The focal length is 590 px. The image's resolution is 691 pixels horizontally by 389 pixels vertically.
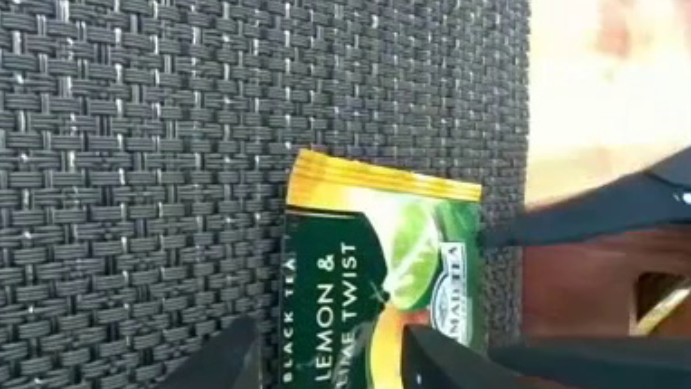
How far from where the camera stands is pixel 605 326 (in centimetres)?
18.2

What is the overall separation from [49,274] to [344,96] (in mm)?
74

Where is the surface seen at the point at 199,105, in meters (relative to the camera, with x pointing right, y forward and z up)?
(-0.026, 0.105, 0.016)

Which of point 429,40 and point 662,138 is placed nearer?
point 429,40

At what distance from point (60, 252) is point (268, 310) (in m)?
0.043

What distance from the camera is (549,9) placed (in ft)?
0.690

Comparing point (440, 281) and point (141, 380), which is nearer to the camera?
point (141, 380)

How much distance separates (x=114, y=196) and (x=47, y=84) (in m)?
0.020

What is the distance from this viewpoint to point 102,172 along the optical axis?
9.1cm

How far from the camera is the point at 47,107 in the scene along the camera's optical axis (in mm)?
85

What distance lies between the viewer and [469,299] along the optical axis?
0.161 m

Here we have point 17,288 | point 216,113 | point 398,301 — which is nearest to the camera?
point 17,288

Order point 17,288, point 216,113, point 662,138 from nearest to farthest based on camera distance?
1. point 17,288
2. point 216,113
3. point 662,138

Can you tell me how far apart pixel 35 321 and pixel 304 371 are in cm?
5.5

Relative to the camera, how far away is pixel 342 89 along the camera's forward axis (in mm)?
133

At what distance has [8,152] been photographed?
80 mm

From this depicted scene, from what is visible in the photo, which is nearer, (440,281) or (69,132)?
(69,132)

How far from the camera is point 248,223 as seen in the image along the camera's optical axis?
0.365 feet

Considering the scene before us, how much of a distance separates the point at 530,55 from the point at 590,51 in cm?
5.2

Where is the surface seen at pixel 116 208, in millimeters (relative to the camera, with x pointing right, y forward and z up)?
(-37, 92, -2)

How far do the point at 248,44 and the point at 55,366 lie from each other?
68mm

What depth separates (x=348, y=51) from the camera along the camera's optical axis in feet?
0.442

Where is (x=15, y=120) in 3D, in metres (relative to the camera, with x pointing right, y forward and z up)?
(-0.048, 0.081, 0.011)
